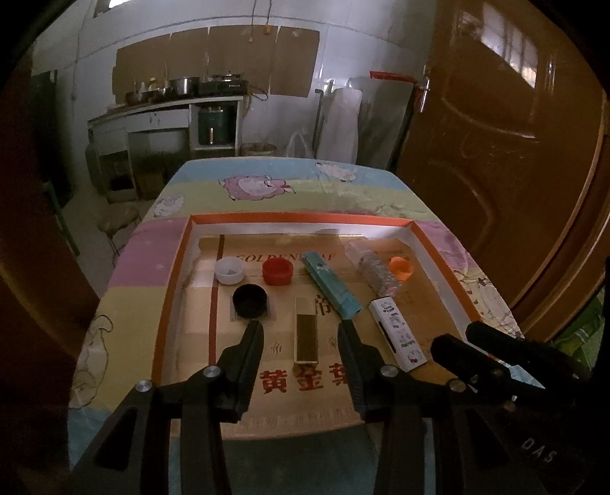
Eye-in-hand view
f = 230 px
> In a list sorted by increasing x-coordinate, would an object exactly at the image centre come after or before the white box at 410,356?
before
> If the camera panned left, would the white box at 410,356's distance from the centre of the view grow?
yes
